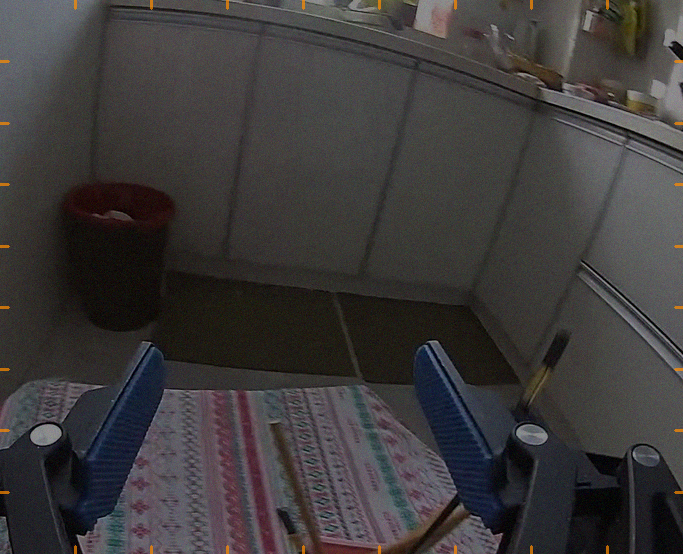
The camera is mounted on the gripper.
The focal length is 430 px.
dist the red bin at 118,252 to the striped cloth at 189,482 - 0.60 m
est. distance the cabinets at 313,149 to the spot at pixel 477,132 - 0.47 m
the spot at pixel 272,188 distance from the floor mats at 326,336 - 0.42 m
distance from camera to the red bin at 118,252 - 0.83 m
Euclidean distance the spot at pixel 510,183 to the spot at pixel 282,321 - 0.80 m
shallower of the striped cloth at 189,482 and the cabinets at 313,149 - the striped cloth
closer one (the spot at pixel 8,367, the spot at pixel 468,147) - the spot at pixel 8,367
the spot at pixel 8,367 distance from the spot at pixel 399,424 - 0.71 m
